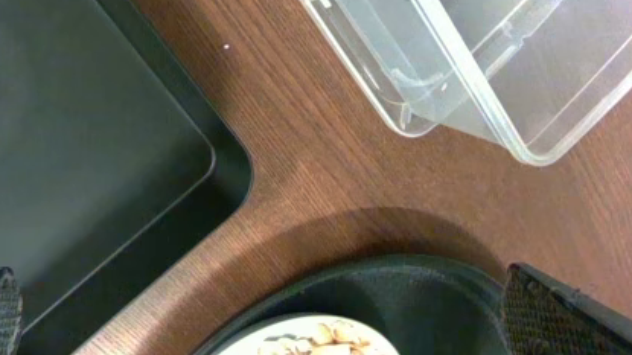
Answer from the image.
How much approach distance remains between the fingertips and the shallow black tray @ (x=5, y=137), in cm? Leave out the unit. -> 15
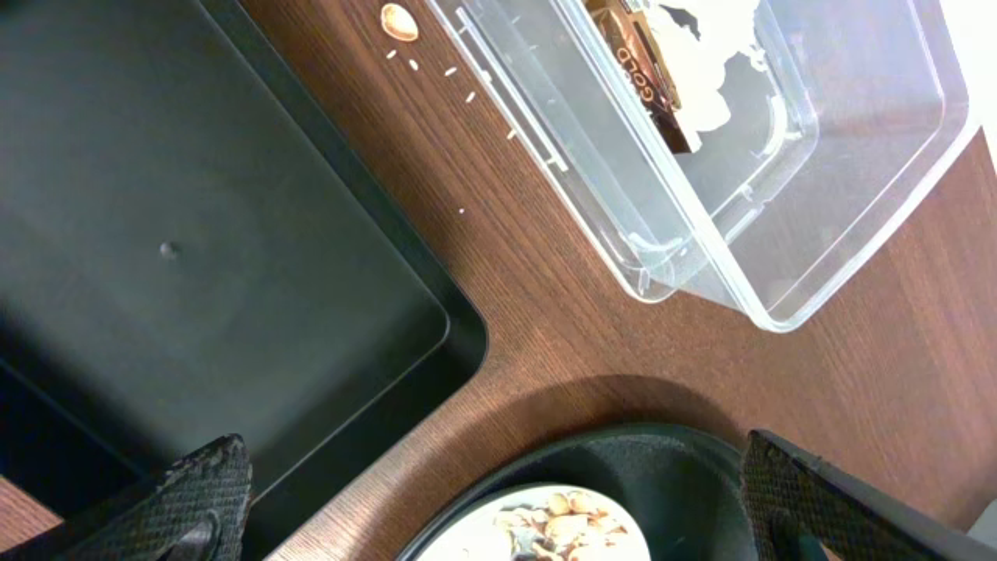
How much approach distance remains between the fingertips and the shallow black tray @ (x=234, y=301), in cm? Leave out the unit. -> 15
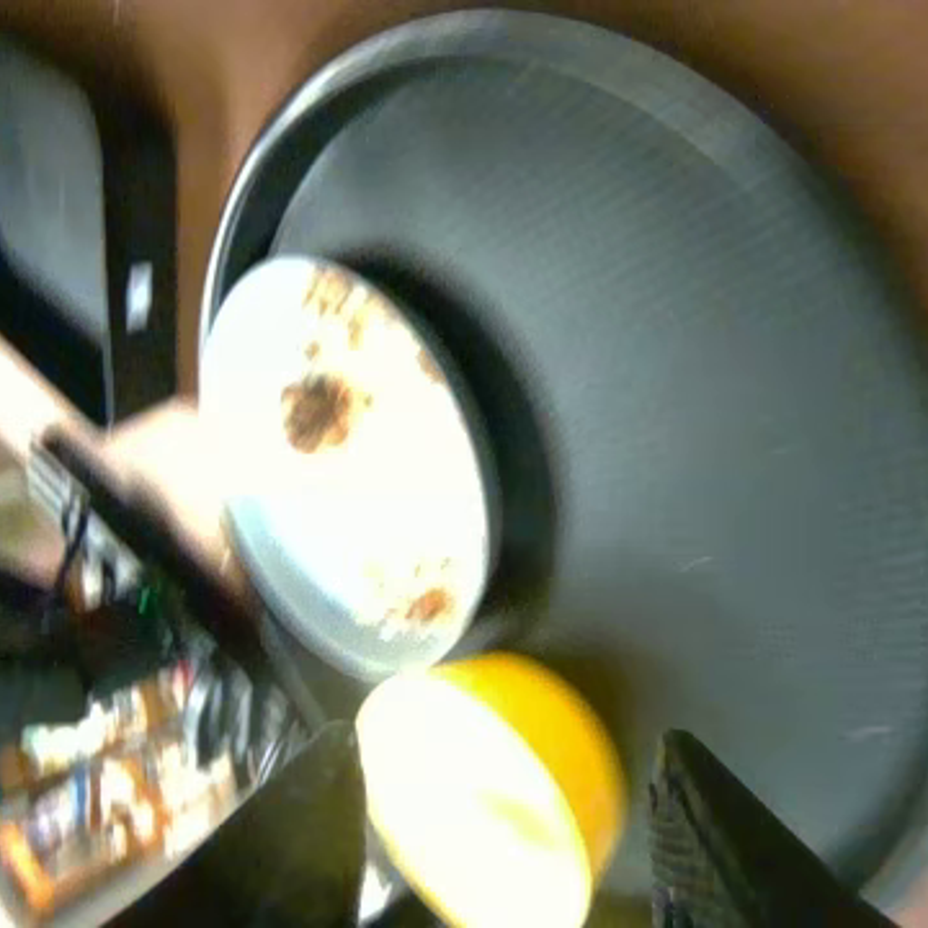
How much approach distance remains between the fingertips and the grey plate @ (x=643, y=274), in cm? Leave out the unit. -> 19
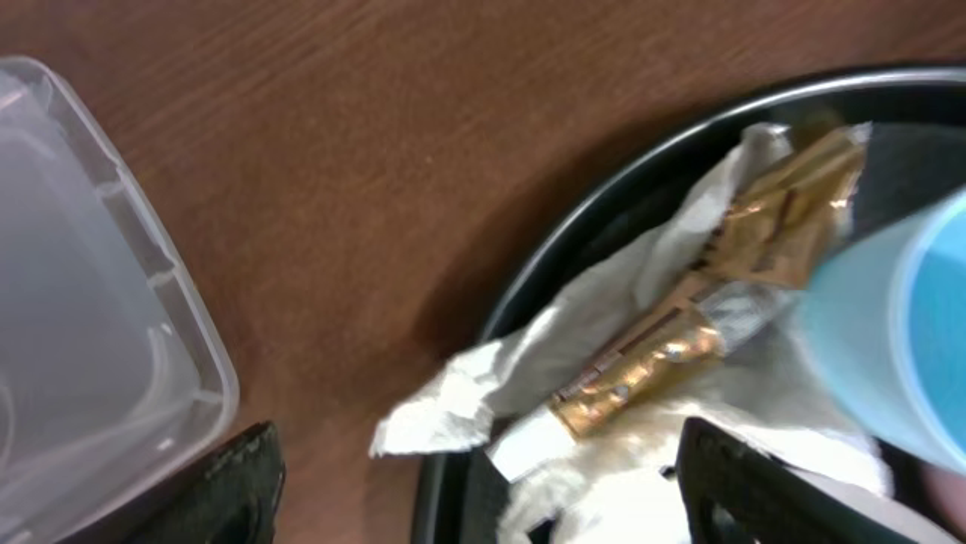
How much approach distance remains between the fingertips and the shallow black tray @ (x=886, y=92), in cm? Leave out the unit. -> 12
